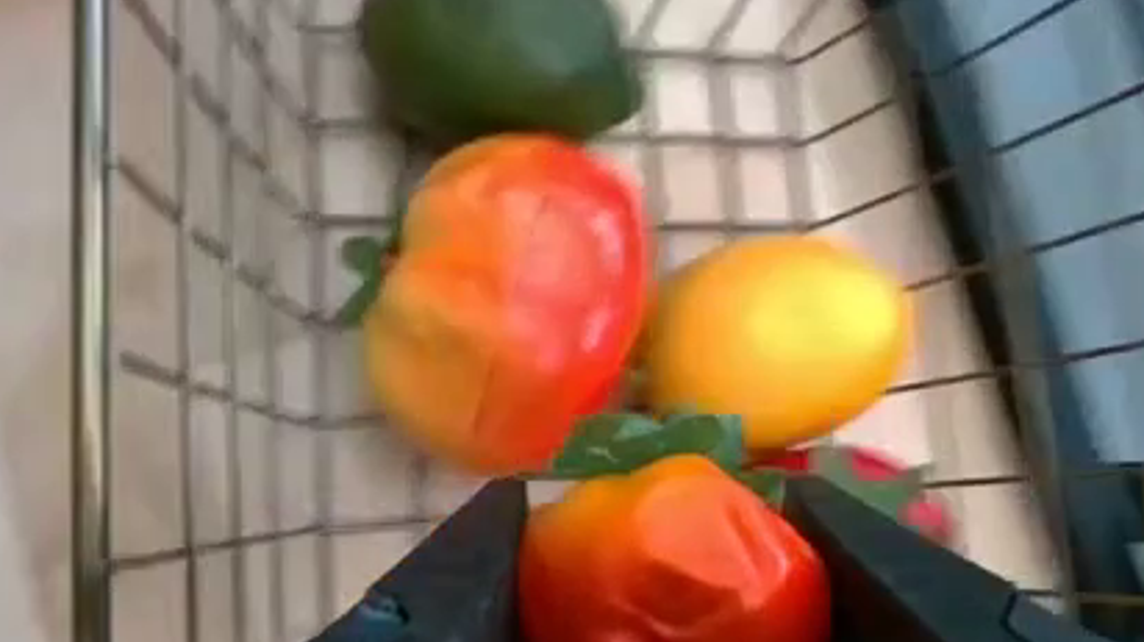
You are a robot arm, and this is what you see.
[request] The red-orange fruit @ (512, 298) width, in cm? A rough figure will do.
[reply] Approx. 6 centimeters
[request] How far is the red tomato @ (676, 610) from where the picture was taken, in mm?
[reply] Approx. 82 millimeters
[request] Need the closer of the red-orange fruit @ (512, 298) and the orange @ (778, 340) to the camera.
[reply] The red-orange fruit
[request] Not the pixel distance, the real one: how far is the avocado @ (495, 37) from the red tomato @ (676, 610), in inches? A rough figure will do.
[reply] Approx. 7 inches
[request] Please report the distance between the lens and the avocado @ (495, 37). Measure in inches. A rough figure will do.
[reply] Approx. 9 inches
